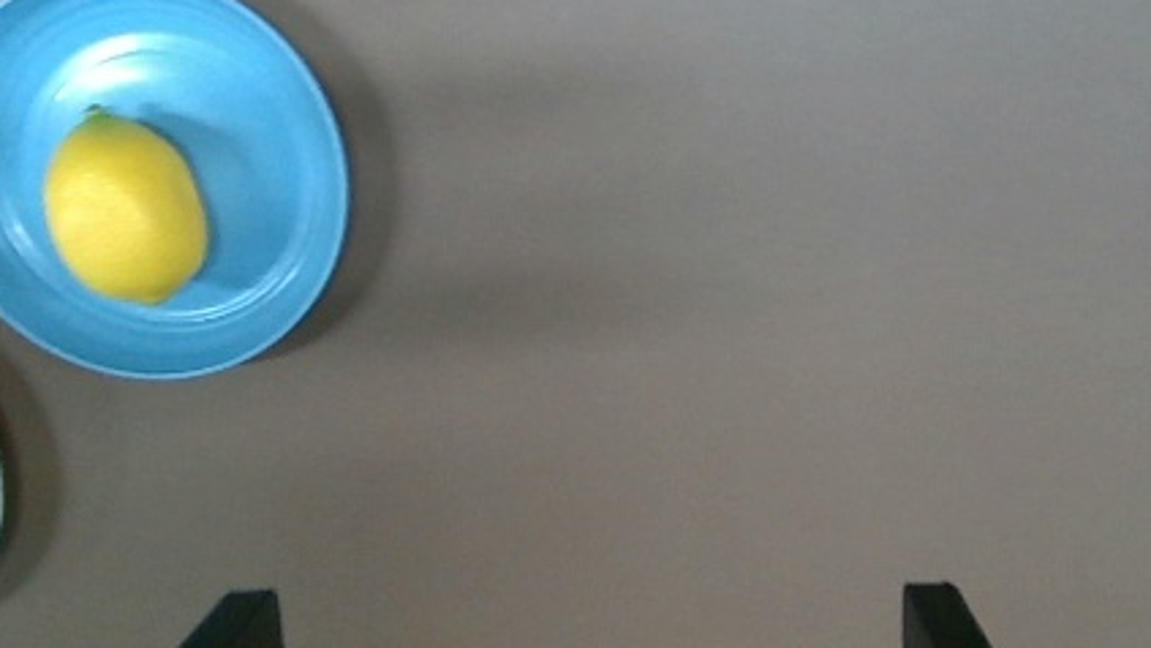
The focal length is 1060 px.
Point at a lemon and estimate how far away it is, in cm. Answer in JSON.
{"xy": [126, 208], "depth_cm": 45.8}
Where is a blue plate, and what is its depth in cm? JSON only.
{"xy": [251, 104], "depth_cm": 50.3}
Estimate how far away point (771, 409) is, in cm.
54.2
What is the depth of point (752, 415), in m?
0.542
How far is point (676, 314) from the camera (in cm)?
53.0
